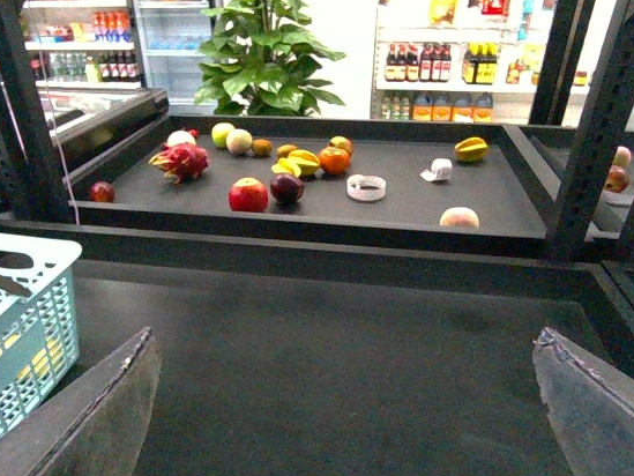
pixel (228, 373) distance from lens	67 cm
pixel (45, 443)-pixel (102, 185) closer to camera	Pixel (45, 443)
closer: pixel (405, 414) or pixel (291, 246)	Pixel (405, 414)
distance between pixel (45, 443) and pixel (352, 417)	59 cm
